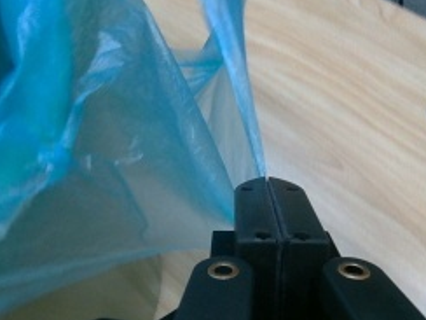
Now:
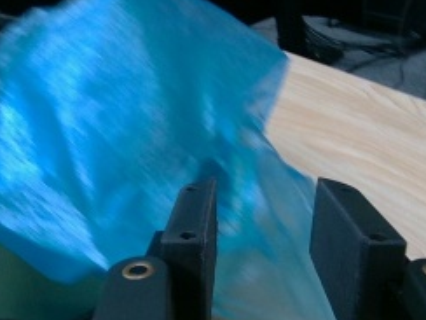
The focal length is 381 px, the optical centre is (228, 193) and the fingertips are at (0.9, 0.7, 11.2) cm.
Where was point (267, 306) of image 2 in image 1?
[167, 242]
